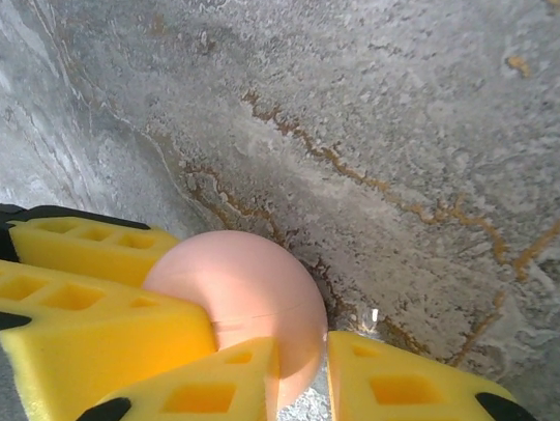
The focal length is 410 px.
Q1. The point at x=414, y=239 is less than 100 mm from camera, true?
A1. yes

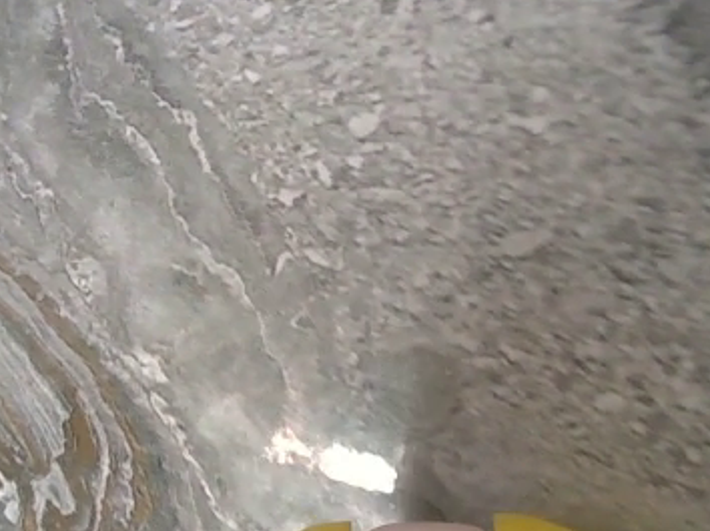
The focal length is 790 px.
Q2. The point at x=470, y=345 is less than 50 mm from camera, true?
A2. no

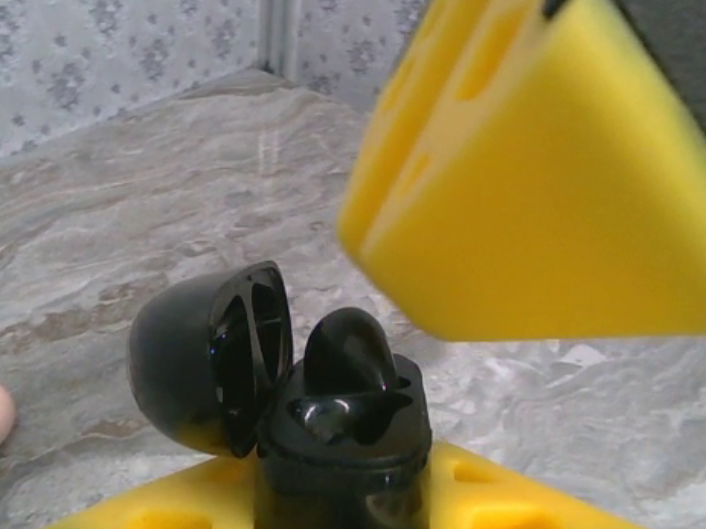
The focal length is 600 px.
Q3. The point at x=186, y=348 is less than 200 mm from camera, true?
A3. yes

